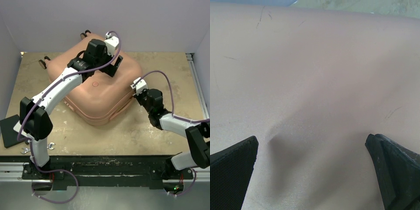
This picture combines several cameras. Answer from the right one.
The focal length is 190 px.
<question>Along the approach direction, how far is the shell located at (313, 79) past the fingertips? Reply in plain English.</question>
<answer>Counting only the direction the gripper points, the shell located at (313, 79) is ahead of the jaw tips by 5.2 centimetres.</answer>
